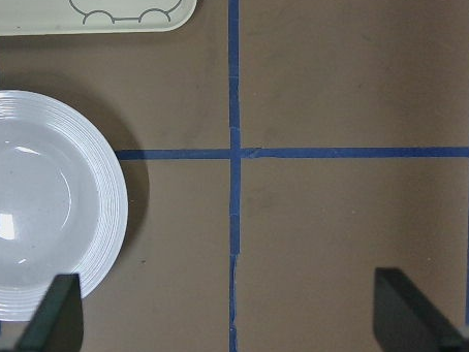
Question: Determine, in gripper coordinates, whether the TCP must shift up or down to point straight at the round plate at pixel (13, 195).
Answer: Down.

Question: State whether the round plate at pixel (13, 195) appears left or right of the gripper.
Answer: Left.

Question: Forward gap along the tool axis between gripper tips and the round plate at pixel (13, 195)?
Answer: 317 millimetres.

